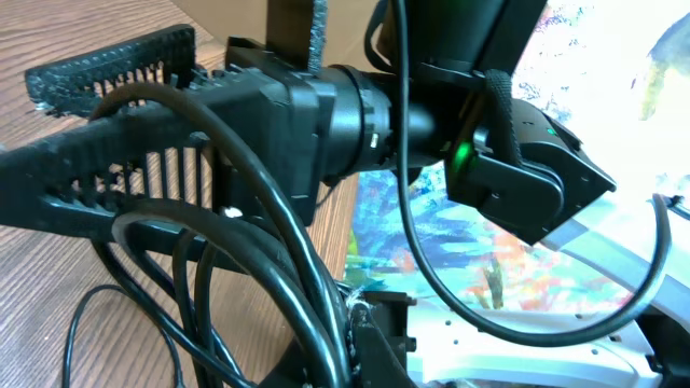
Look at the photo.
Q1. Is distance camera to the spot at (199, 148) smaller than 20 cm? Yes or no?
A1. yes

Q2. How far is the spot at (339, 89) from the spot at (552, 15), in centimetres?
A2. 68.3 cm

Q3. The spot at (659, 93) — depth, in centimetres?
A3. 70.7 cm

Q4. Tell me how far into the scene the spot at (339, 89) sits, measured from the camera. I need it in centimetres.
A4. 16.5 cm

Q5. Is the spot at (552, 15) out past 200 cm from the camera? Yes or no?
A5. no

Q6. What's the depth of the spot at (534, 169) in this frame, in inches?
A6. 7.2 in

